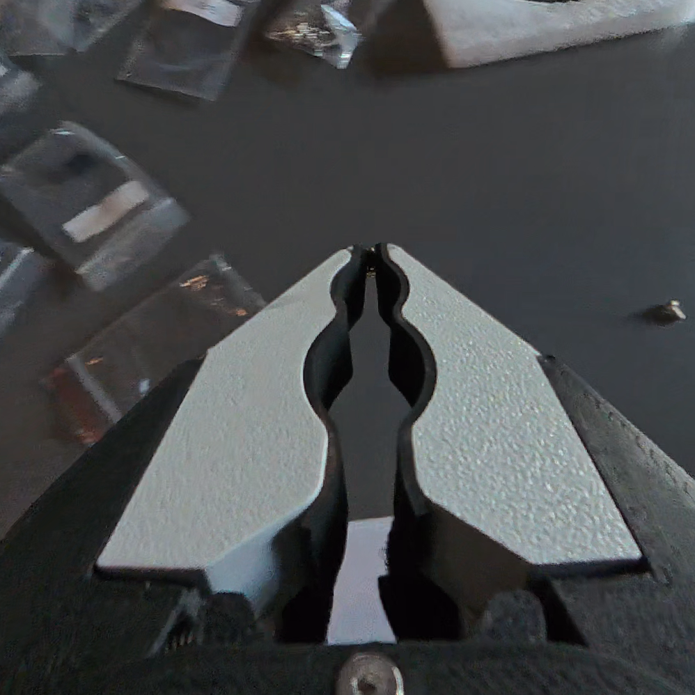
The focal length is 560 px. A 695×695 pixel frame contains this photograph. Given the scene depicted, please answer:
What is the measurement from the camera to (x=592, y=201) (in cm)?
21.4

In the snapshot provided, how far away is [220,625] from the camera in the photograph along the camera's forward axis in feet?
0.20

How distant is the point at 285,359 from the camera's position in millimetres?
97

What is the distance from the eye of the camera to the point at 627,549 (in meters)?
0.07

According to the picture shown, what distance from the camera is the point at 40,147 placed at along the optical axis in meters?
0.21

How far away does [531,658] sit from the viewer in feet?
0.18

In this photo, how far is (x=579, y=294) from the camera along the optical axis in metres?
0.21

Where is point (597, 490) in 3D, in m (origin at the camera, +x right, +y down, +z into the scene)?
(0.033, 0.018, 0.073)

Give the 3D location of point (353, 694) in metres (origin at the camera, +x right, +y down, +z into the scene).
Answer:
(0.001, 0.031, 0.055)

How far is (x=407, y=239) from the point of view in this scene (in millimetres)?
210

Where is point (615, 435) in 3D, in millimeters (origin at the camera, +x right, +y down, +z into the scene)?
(39, 12, 80)

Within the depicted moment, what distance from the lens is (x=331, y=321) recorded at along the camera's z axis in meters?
0.10
